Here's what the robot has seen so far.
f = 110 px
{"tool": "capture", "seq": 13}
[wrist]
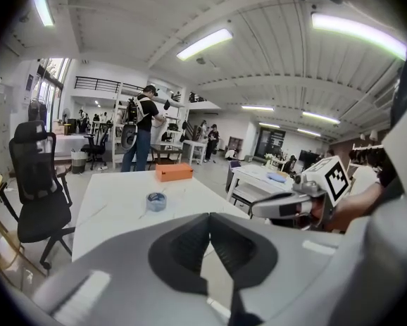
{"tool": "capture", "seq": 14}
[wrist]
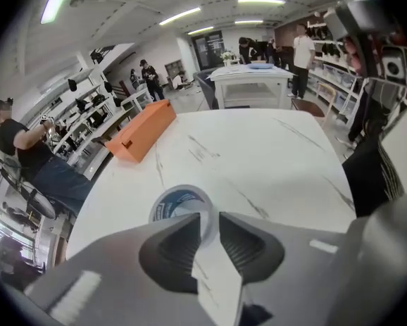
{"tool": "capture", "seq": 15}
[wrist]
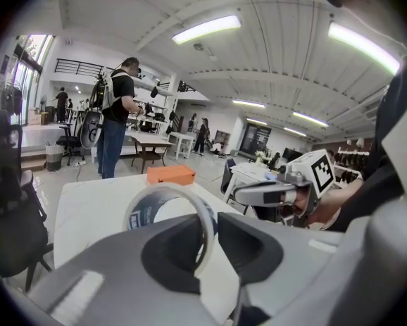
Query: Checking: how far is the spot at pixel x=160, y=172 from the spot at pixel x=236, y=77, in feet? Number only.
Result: 10.3
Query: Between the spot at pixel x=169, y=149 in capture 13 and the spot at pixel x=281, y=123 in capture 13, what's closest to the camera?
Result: spot at pixel x=169, y=149 in capture 13
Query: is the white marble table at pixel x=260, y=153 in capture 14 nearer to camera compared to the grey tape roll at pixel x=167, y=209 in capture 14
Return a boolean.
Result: False
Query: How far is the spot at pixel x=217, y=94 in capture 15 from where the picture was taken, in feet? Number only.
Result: 13.8
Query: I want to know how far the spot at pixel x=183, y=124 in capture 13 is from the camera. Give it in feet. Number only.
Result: 10.2
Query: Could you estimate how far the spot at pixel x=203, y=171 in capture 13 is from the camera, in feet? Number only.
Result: 10.4
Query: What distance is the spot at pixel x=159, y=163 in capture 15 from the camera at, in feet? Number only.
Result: 8.5
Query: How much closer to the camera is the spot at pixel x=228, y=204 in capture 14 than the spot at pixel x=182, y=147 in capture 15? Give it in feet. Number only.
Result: 11.6
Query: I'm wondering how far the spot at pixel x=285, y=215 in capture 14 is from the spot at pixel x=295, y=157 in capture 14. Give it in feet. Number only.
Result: 0.4
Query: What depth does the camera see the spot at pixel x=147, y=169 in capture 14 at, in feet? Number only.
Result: 0.8
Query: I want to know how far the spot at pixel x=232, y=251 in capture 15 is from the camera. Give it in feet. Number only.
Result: 0.3
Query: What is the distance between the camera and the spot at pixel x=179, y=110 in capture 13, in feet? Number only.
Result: 11.0
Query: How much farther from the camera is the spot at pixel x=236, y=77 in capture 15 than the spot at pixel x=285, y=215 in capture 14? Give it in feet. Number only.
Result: 7.2
